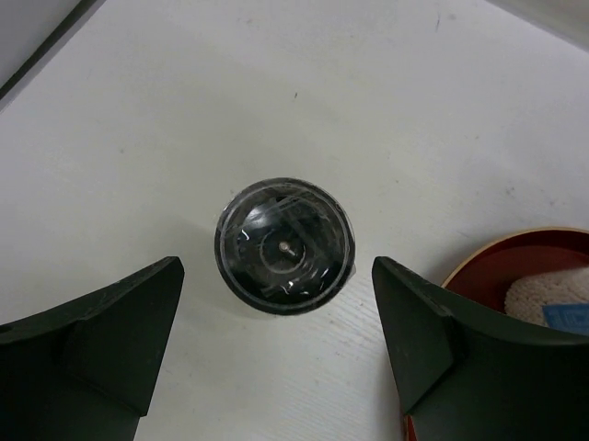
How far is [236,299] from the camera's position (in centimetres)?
27.7

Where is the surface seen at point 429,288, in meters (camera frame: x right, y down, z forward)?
(0.041, 0.018, 0.103)

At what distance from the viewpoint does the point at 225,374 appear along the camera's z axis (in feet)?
0.861

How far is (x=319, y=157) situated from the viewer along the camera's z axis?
31.8cm

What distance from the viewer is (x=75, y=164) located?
0.959 feet

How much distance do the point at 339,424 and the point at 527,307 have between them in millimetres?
167

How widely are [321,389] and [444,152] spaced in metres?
0.236

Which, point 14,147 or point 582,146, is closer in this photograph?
point 14,147

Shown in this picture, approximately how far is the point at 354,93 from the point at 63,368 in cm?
32.9

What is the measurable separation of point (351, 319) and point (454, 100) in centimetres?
23.9

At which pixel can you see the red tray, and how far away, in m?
[515, 253], 0.311 m

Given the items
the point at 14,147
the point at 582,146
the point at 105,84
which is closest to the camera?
the point at 14,147

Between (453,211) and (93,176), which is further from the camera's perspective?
(453,211)

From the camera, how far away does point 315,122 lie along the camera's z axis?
12.87 inches

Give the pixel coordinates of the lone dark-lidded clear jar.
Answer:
[283,246]

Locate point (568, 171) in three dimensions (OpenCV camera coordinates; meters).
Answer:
(0.274, -0.053, 0.346)

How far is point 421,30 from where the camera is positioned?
37.3cm

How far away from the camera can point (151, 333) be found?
0.118 metres

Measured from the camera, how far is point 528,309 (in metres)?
0.268
